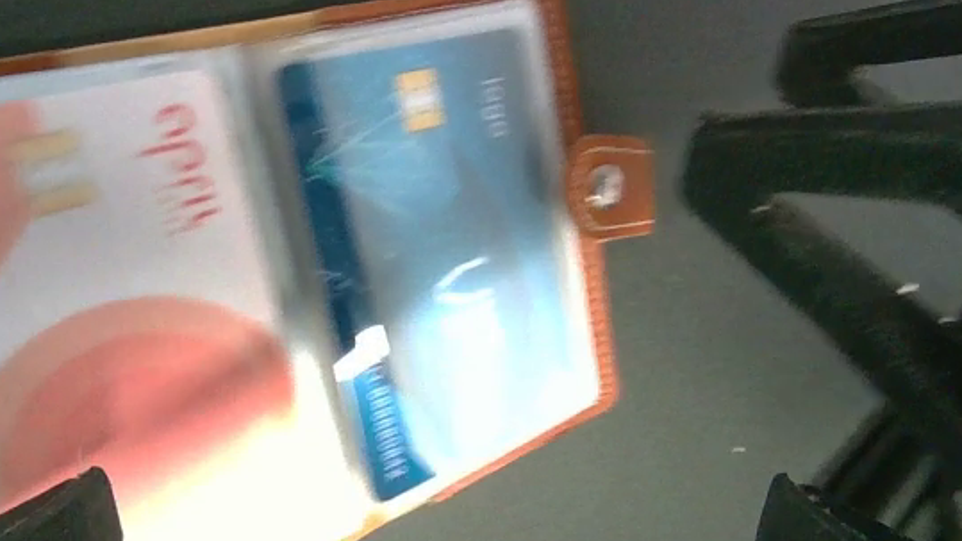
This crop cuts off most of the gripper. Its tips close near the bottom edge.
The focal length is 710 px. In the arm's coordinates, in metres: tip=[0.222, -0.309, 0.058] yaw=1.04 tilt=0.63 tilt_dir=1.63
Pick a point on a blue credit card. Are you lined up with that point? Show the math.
Blue credit card: pixel (452, 238)
Spot straight below the gripper: (327, 434)
Error right in the image ≈ 0.027 m
Error up in the image ≈ 0.035 m
Image right, in the arm's axes = (cos(yaw), sin(yaw)) = (cos(1.04), sin(1.04)) = (0.506, 0.862)
Image up, in the arm's axes = (-sin(yaw), cos(yaw)) = (-0.862, 0.506)
Move = error right * image right + error up * image up = 0.027 * (0.506, 0.862) + 0.035 * (-0.862, 0.506) = (-0.017, 0.041) m
New position = tip + move = (0.222, -0.309) + (-0.017, 0.041) = (0.205, -0.268) m
Distance to move = sqrt((-0.017)^2 + 0.041^2) = 0.044 m
Lined up (within 0.02 m)? 0.044 >= 0.02, so no
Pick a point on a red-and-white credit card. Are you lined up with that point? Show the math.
Red-and-white credit card: pixel (61, 361)
Spot straight below the gripper: (327, 434)
Error right in the image ≈ -0.043 m
Error up in the image ≈ 0.019 m
Image right, in the arm's axes = (cos(yaw), sin(yaw)) = (cos(1.04), sin(1.04)) = (0.506, 0.862)
Image up, in the arm's axes = (-sin(yaw), cos(yaw)) = (-0.862, 0.506)
Move = error right * image right + error up * image up = -0.043 * (0.506, 0.862) + 0.019 * (-0.862, 0.506) = (-0.038, -0.027) m
New position = tip + move = (0.222, -0.309) + (-0.038, -0.027) = (0.184, -0.336) m
Distance to move = sqrt((-0.038)^2 + (-0.027)^2) = 0.047 m
Lined up (within 0.02 m)? 0.047 >= 0.02, so no
